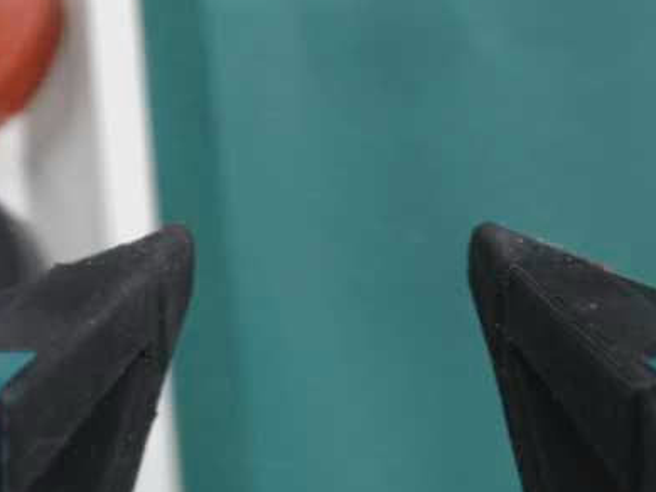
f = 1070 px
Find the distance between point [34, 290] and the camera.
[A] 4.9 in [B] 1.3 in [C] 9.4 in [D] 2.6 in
[A] 4.9 in
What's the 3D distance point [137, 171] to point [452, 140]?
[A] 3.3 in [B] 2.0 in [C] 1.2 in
[A] 3.3 in
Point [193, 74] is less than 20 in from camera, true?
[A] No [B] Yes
[B] Yes
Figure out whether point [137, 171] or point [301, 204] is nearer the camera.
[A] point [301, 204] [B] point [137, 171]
[B] point [137, 171]
